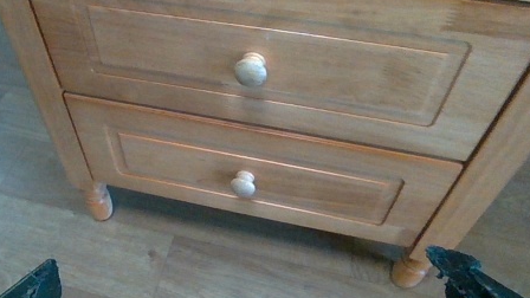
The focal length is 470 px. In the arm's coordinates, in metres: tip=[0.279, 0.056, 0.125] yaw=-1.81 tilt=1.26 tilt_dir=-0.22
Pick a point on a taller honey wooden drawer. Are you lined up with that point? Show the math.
Taller honey wooden drawer: pixel (147, 37)
Where the gripper would land if lowered straight down: below the image
Offset right in the image ≈ -0.062 m
Offset up in the image ≈ 0.279 m
Image right, in the arm's axes = (cos(yaw), sin(yaw)) = (cos(-1.81), sin(-1.81)) = (-0.237, -0.972)
Image up, in the arm's axes = (-sin(yaw), cos(yaw)) = (0.972, -0.237)
Move = offset right × image right + offset up × image up = -0.062 × (-0.237, -0.972) + 0.279 × (0.972, -0.237) = (0.286, -0.006) m
Goal = tip + move = (0.279, 0.056) + (0.286, -0.006) = (0.565, 0.050) m
Distance to move = √(0.286² + (-0.006)²) = 0.286 m
Lined up (within 0.02 m)? 0.286 ≥ 0.02, so no
